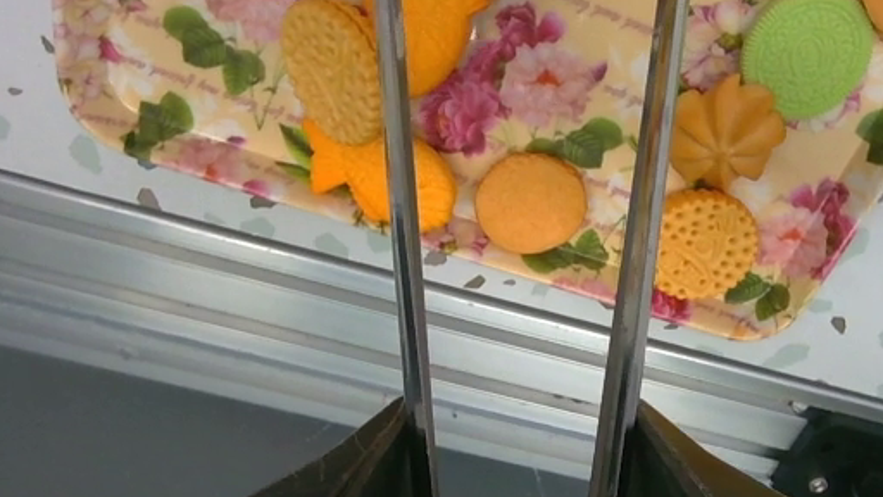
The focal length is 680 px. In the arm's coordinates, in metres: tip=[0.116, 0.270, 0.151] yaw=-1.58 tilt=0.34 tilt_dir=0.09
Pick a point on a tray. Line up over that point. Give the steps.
Tray: pixel (200, 102)
Going straight down, the gripper lands at: (537, 204)
Offset right in the image ≈ -0.126 m
Offset up in the image ≈ 0.037 m
Image right, in the arm's axes = (cos(yaw), sin(yaw)) = (cos(-1.58), sin(-1.58)) = (-0.009, -1.000)
Image up, in the arm's axes = (-sin(yaw), cos(yaw)) = (1.000, -0.009)
Move = offset right × image right + offset up × image up = -0.126 × (-0.009, -1.000) + 0.037 × (1.000, -0.009) = (0.038, 0.126) m
Goal = tip + move = (0.116, 0.270) + (0.038, 0.126) = (0.154, 0.396) m
Length of the move = √(0.038² + 0.126²) = 0.132 m
Already lined up (within 0.02 m)? 0.132 ≥ 0.02, so no
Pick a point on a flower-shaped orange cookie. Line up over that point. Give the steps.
Flower-shaped orange cookie: pixel (726, 133)
Going straight down, the gripper lands at: (537, 204)
Offset right in the image ≈ 0.067 m
Offset up in the image ≈ 0.030 m
Image right, in the arm's axes = (cos(yaw), sin(yaw)) = (cos(-1.58), sin(-1.58)) = (-0.009, -1.000)
Image up, in the arm's axes = (-sin(yaw), cos(yaw)) = (1.000, -0.009)
Move = offset right × image right + offset up × image up = 0.067 × (-0.009, -1.000) + 0.030 × (1.000, -0.009) = (0.029, -0.067) m
Goal = tip + move = (0.116, 0.270) + (0.029, -0.067) = (0.145, 0.203) m
Length of the move = √(0.029² + (-0.067)²) = 0.073 m
Already lined up (within 0.02 m)? 0.073 ≥ 0.02, so no
